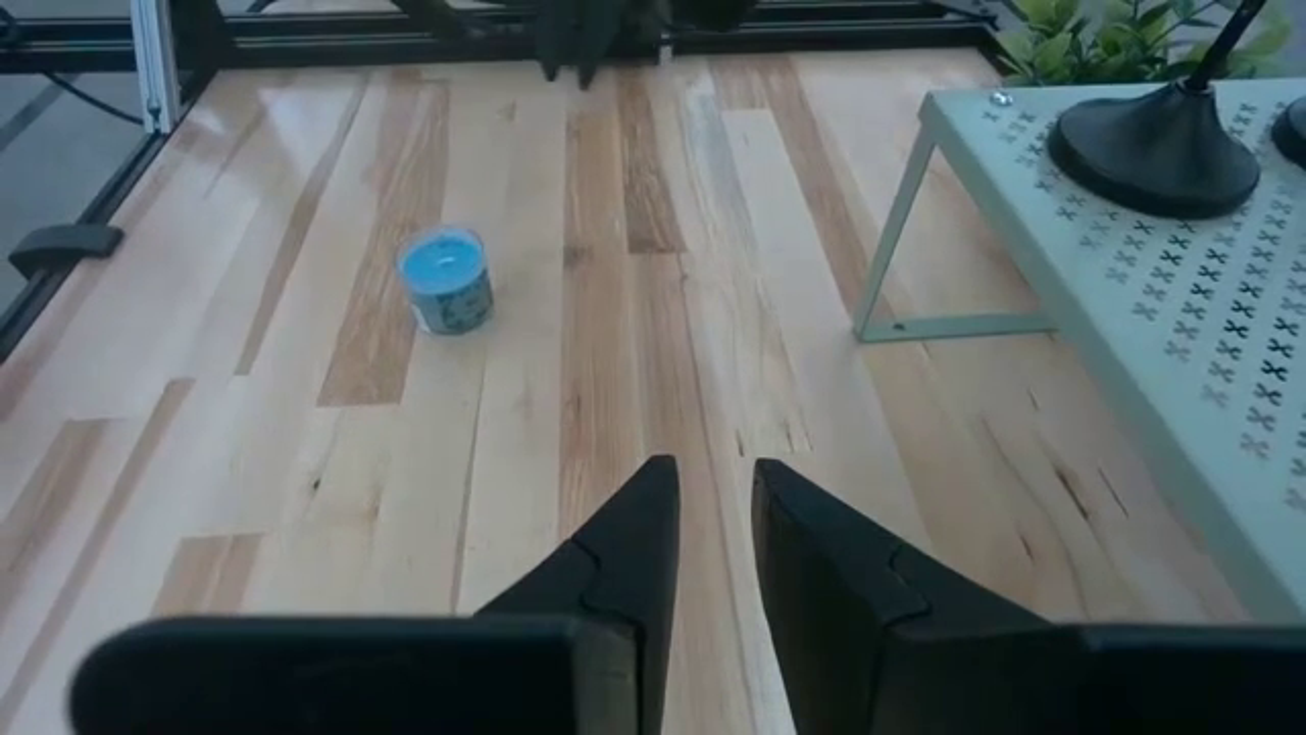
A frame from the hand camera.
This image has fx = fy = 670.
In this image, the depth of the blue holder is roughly 14.9 in.
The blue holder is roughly 1.8 in across.
